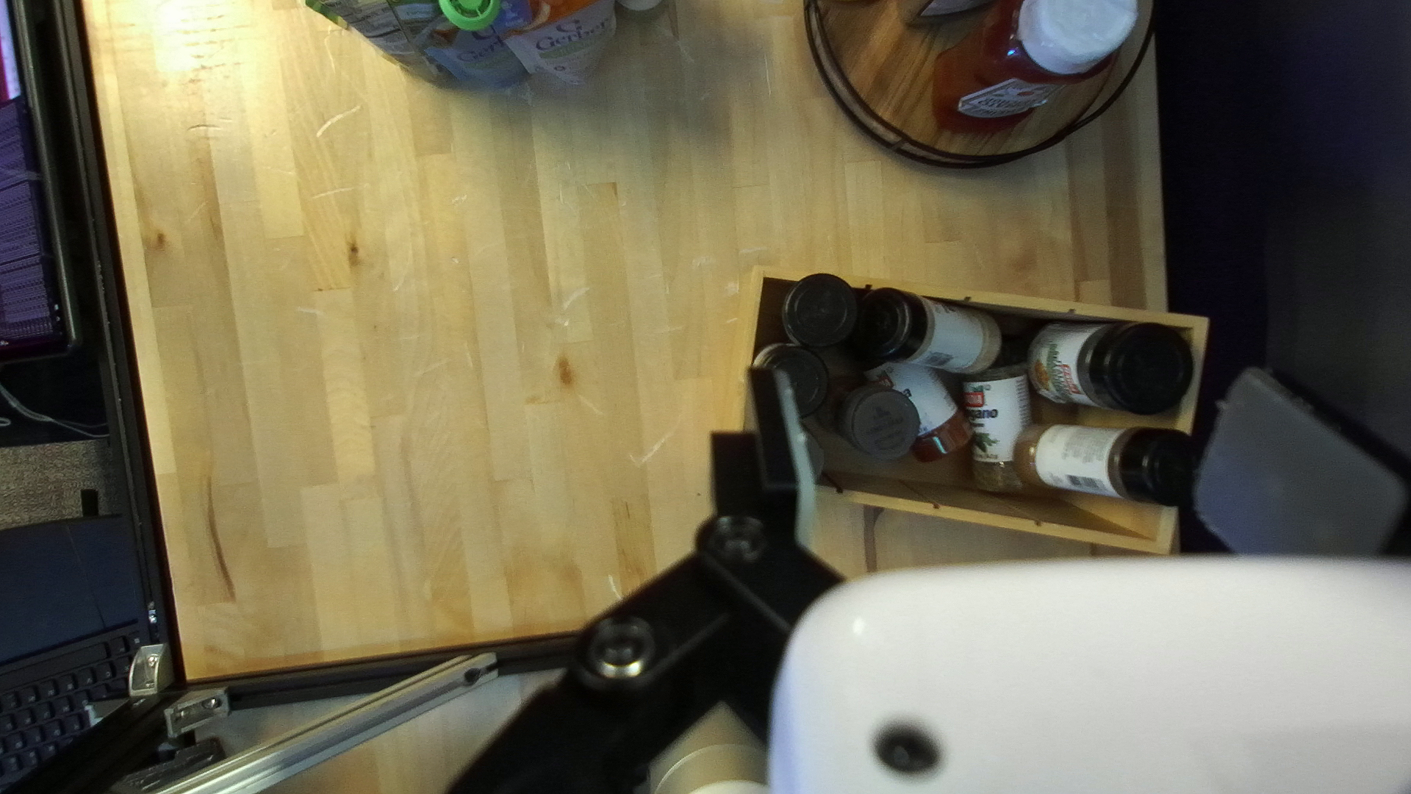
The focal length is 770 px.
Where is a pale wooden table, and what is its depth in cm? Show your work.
Location: (441, 442)
Edge pixels: (135, 340), (1159, 209)
Apparent size = √((1159 − 135)² + (340 − 209)²) = 1032 px
Physical size ≈ 76.4 cm
Distance = focal length × physical size ÷ apparent size = 770 × 76.4 ÷ 1032 = 57.0 cm
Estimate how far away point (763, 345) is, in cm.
52.8
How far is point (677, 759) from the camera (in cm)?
54.7
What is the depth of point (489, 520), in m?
0.579
